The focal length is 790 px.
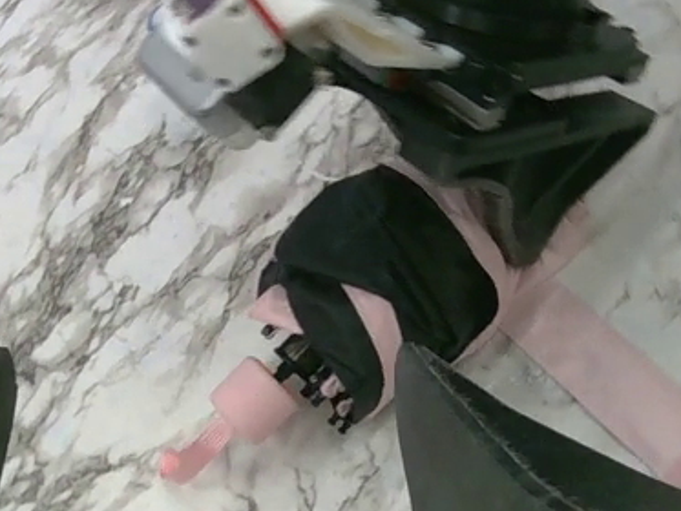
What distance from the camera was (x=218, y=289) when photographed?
1.272ft

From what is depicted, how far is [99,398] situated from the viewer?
0.381 meters

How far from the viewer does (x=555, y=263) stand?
0.341 m

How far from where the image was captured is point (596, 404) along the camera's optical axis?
0.311 meters

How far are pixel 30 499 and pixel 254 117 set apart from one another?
0.843ft

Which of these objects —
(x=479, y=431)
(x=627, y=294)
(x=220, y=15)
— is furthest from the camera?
(x=627, y=294)

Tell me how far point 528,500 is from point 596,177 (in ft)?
0.778

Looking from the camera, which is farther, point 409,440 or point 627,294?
point 627,294

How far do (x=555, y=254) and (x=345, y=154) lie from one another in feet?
0.378

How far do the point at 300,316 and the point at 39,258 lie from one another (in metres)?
0.208

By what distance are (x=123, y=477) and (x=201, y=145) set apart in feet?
0.599

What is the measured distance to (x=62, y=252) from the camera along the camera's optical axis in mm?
432

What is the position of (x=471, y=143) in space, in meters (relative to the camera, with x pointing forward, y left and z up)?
(0.228, -0.036, 0.031)

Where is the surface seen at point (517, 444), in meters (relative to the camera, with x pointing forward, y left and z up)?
(0.098, -0.021, -0.023)

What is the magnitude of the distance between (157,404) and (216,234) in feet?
0.300

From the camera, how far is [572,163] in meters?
0.286

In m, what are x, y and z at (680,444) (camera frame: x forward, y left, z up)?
(0.297, -0.119, -0.067)

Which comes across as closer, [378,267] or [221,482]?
[378,267]

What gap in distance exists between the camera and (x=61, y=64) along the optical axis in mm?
506

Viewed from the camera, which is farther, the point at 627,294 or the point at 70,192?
the point at 70,192

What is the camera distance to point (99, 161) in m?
0.455

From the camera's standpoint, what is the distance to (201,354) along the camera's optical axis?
37.3cm

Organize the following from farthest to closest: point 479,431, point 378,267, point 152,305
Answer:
point 152,305 → point 378,267 → point 479,431
